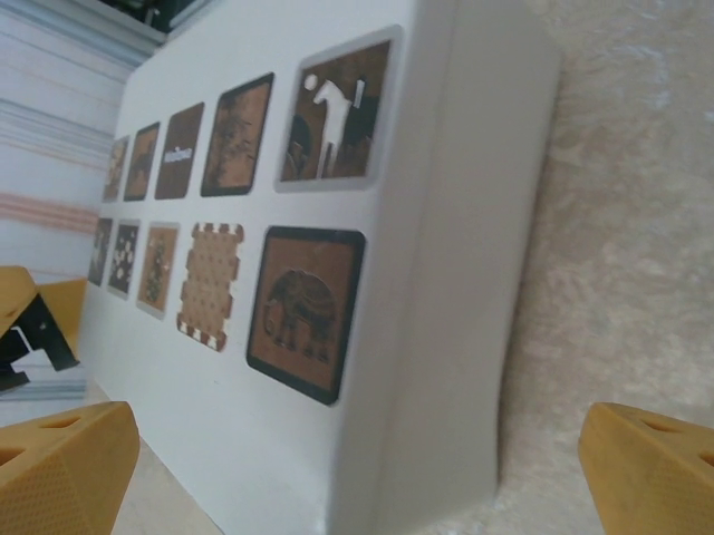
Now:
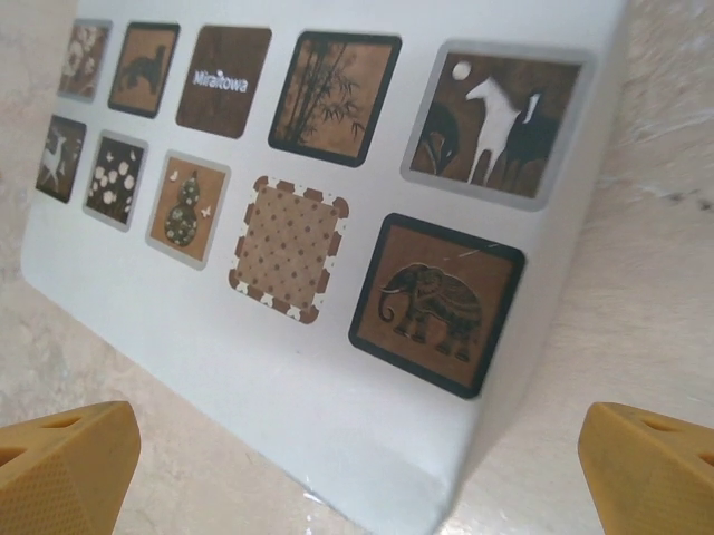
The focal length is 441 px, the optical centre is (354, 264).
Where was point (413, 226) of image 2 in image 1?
moved
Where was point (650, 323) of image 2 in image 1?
out of view
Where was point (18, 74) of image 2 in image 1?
hidden
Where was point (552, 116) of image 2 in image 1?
moved
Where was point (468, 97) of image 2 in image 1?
moved
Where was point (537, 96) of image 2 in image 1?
moved
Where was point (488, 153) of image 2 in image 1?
moved
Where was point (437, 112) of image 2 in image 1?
moved
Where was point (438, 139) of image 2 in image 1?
moved
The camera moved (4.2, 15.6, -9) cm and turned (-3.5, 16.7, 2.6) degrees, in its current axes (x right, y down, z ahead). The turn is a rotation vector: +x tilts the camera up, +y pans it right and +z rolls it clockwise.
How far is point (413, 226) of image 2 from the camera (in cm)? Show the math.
In image 1: it moved, so can't triangulate
Estimated depth ≈ 11.8 cm
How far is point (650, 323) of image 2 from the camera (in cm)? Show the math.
In image 1: out of view, so can't triangulate
Estimated depth ≈ 16.0 cm
